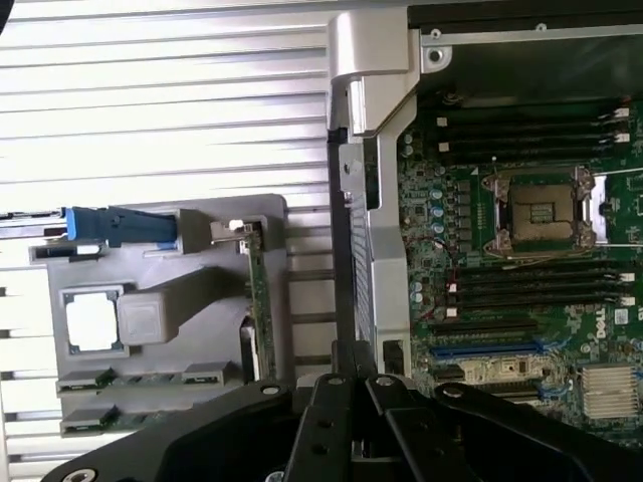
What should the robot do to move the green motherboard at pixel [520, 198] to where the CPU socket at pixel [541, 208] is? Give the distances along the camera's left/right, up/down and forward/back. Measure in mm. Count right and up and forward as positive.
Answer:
[+18, -8, +1]
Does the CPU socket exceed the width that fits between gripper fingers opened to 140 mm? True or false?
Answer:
false
